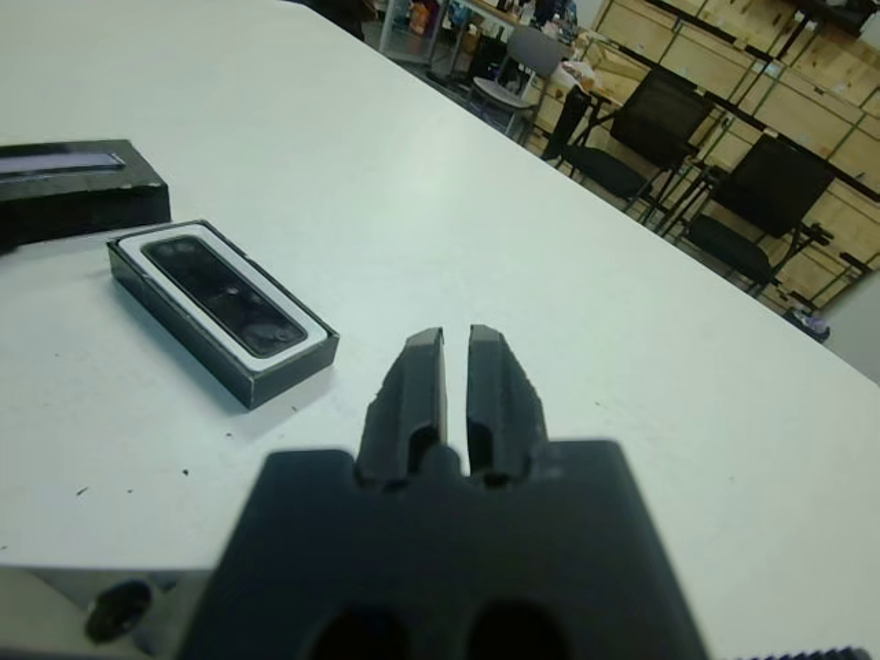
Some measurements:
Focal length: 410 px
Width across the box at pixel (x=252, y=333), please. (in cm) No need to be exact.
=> 5 centimeters
